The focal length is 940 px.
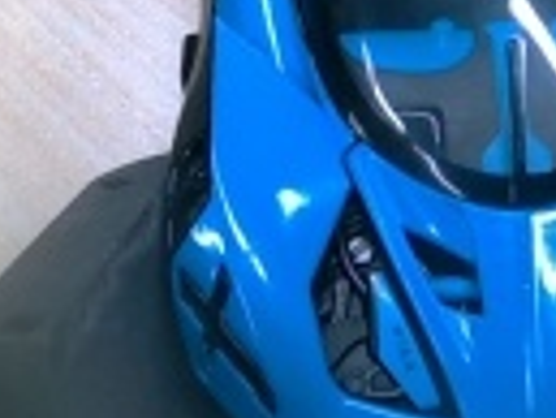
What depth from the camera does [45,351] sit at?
0.065 metres

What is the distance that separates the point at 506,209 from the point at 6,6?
0.088 m

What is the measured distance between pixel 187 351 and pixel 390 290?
18mm

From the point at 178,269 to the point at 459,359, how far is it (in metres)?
0.024

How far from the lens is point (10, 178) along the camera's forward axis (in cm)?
12.3

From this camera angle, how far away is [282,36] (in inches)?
3.38

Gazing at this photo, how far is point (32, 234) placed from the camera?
11.9cm

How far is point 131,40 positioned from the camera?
0.428 ft

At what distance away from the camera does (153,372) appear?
8.2cm

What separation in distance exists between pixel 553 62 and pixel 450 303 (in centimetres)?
2.3

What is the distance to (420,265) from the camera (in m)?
0.075

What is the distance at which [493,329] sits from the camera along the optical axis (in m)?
0.072

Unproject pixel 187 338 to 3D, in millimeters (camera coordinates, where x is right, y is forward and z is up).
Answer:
(-7, 80, -11)

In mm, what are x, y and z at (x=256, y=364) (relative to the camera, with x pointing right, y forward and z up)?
(-1, 76, -12)

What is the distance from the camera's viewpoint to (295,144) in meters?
0.080

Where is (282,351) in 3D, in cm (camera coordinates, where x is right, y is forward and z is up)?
(0.1, 7.5, -1.1)
